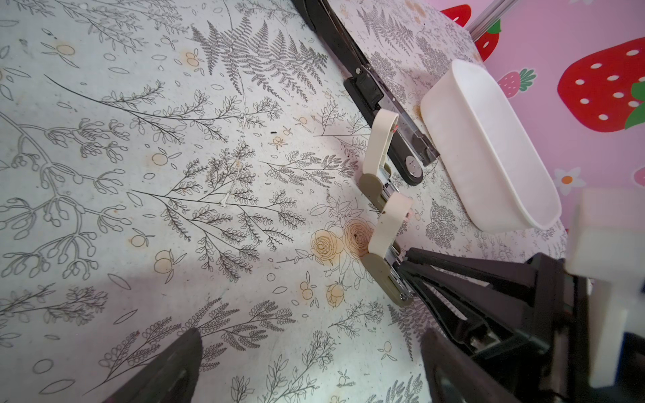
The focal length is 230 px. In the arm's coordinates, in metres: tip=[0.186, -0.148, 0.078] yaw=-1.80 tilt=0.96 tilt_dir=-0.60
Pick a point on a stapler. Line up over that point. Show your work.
Stapler: at (406, 141)
Going straight down, the gripper lands at: (261, 331)
Error right in the image ≈ 0.155 m
Error up in the image ≈ 0.187 m
Image right, in the arm's axes = (cos(yaw), sin(yaw)) = (cos(-1.80), sin(-1.80)) = (-0.227, -0.974)
Image up, in the arm's axes = (-sin(yaw), cos(yaw)) = (0.974, -0.227)
Move = error right × image right + error up × image up = 0.155 × (-0.227, -0.974) + 0.187 × (0.974, -0.227) = (0.147, -0.193) m
Target = tip + move = (0.186, -0.148) + (0.147, -0.193) = (0.333, -0.341) m
Length of the move = √(0.147² + (-0.193)²) = 0.243 m
Lined up already (within 0.02 m)? 0.243 ≥ 0.02, so no
